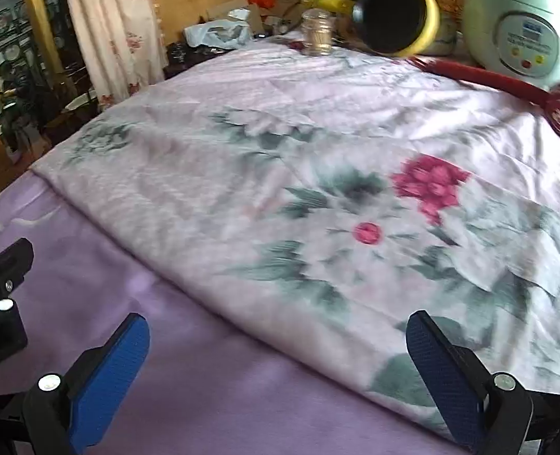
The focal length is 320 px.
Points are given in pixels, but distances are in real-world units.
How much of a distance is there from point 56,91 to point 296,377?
148.04 inches

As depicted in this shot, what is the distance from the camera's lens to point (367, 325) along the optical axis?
5.75 inches

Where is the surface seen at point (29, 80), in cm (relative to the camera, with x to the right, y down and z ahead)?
(-285.6, -167.2, 251.3)

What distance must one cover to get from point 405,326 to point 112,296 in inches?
6.52

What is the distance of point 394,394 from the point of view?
0.391ft

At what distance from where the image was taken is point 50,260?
196 millimetres

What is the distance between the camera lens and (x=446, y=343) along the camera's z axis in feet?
0.266

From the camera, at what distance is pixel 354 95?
329 millimetres

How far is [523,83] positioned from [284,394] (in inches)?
17.91

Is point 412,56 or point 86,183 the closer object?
point 86,183

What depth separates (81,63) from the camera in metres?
2.584

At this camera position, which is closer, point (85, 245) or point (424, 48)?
point (85, 245)

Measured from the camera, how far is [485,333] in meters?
0.132

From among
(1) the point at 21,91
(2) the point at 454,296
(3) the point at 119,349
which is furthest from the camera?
(1) the point at 21,91

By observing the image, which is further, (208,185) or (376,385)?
(208,185)

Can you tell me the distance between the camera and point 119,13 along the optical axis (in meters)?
1.273

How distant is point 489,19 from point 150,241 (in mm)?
547

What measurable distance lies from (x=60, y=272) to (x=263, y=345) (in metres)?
0.157

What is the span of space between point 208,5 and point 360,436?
2.357 meters

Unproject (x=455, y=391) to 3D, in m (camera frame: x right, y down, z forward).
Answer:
(0.047, 0.045, 0.069)

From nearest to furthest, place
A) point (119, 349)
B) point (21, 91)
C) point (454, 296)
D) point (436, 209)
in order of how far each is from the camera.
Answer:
1. point (119, 349)
2. point (454, 296)
3. point (436, 209)
4. point (21, 91)

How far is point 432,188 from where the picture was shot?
0.689 feet

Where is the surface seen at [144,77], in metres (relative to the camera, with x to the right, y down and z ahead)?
(-0.792, -0.877, 1.609)
